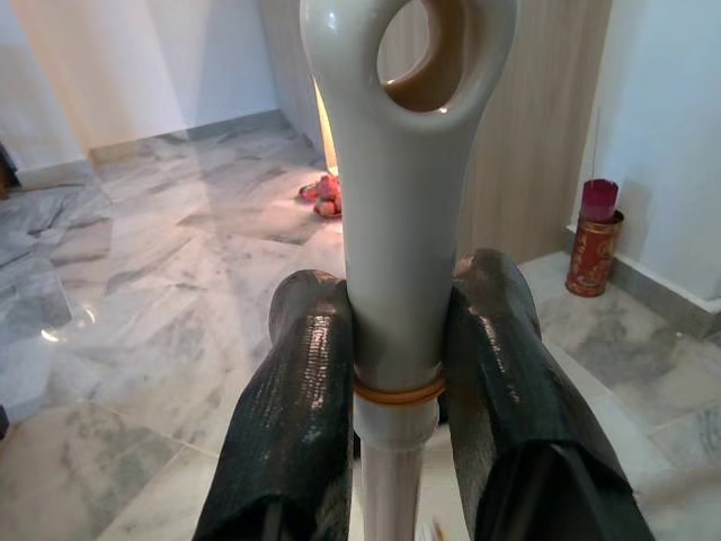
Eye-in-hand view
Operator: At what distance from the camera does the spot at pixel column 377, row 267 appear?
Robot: 3 in.
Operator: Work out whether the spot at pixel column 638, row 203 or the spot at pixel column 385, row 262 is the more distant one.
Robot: The spot at pixel column 638, row 203.
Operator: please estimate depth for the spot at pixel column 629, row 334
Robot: 43 in.
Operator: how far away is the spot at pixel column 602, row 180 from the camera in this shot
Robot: 44 in.
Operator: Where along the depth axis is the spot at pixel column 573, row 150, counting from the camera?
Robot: 47 in.
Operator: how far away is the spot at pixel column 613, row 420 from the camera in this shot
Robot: 36 in.
